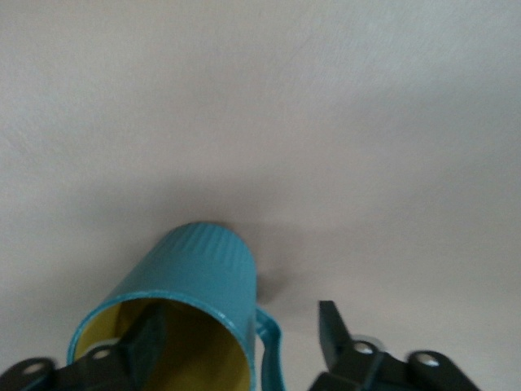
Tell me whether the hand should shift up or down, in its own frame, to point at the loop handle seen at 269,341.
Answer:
down
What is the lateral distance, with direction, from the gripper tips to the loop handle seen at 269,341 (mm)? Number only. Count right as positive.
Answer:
+15
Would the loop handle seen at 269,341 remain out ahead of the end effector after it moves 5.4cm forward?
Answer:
Nope.
